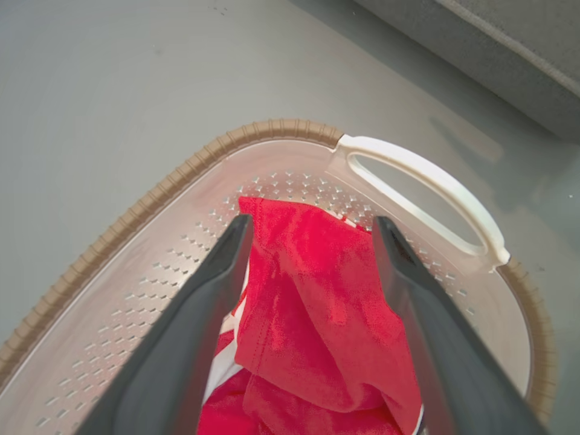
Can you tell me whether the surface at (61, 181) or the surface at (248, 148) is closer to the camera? the surface at (248, 148)
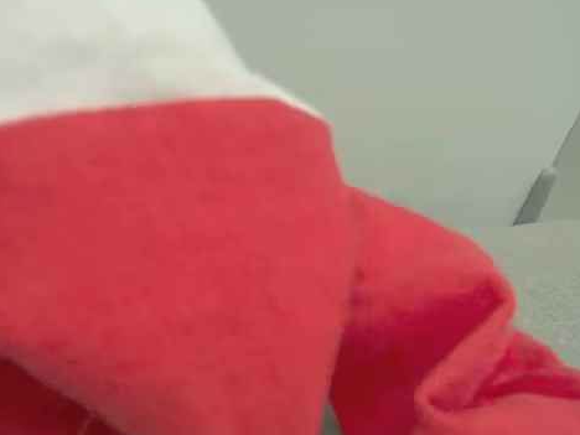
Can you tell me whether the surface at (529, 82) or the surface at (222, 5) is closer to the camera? the surface at (222, 5)
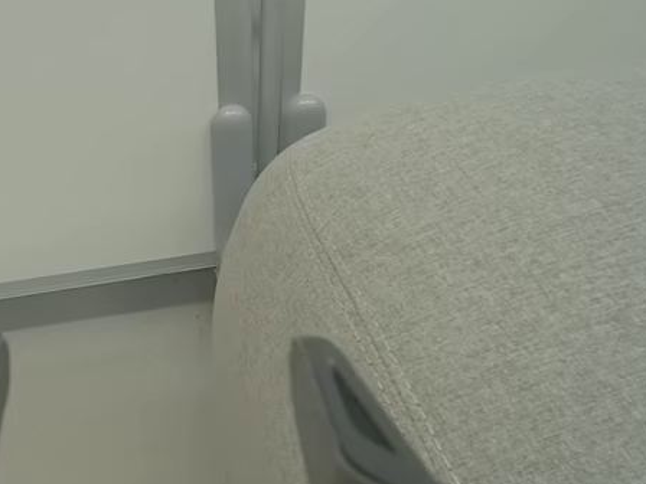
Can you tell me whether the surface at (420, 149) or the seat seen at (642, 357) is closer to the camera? the seat seen at (642, 357)
